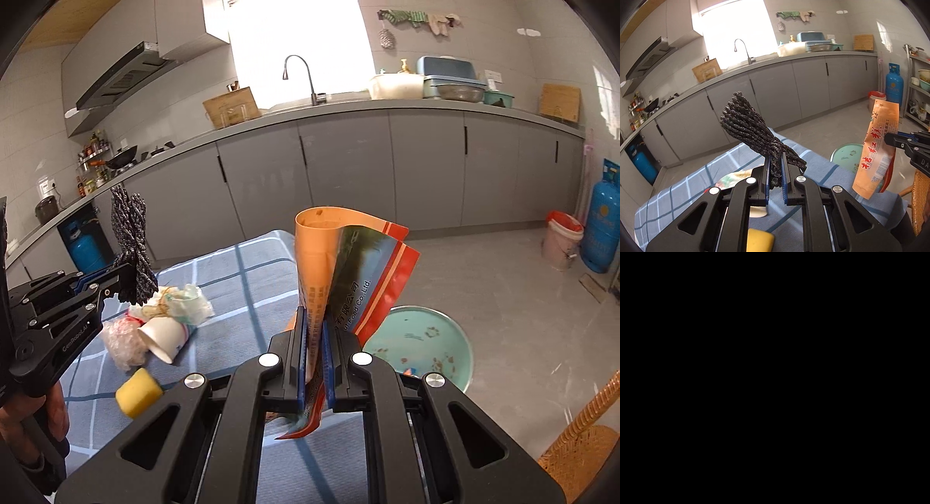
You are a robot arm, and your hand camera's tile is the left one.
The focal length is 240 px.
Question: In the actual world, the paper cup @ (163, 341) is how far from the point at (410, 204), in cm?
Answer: Estimated: 120.2 cm.

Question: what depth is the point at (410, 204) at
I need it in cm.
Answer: 115.0 cm.

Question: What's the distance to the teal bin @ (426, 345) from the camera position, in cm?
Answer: About 42.9 cm from the camera.

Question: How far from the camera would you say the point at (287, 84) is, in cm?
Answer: The camera is 131.2 cm from the point at (287, 84).

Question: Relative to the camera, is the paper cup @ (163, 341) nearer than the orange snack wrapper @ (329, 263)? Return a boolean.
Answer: False

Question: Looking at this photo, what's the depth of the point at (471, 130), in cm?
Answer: About 87.4 cm from the camera.

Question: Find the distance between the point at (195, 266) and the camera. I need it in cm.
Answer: Maybe 48.8 cm.

